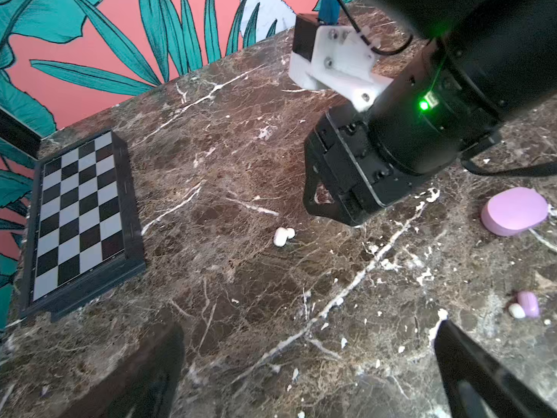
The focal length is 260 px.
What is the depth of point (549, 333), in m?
0.235
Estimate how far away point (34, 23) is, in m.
0.420
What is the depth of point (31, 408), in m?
0.275
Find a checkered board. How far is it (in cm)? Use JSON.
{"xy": [78, 242], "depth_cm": 32.5}
